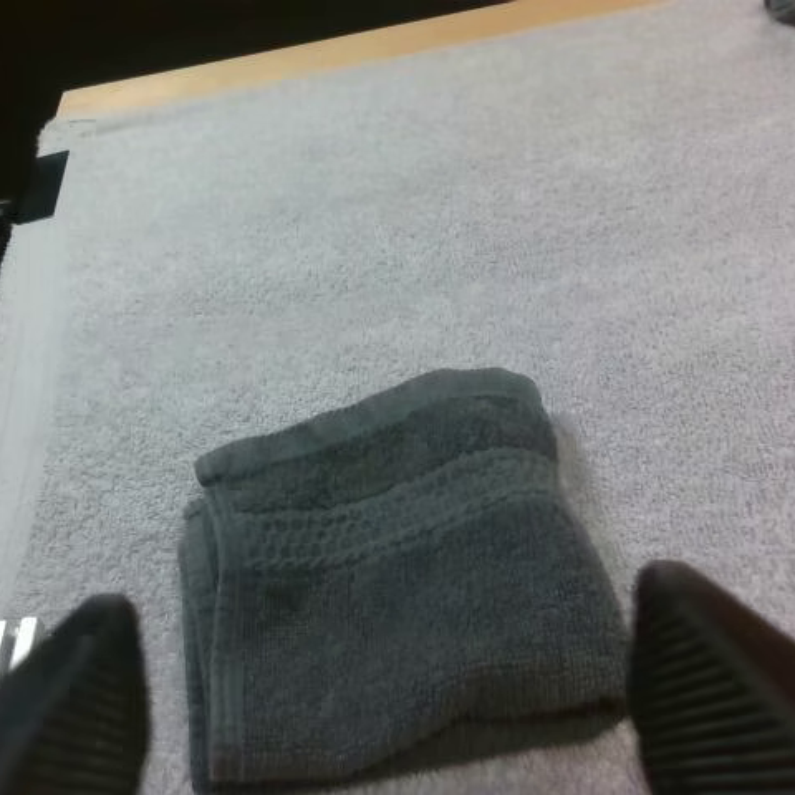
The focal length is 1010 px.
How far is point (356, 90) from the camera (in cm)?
60.5
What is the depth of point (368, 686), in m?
0.318
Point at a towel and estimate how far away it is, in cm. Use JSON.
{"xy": [391, 572], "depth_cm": 34.0}
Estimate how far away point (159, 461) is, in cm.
43.4
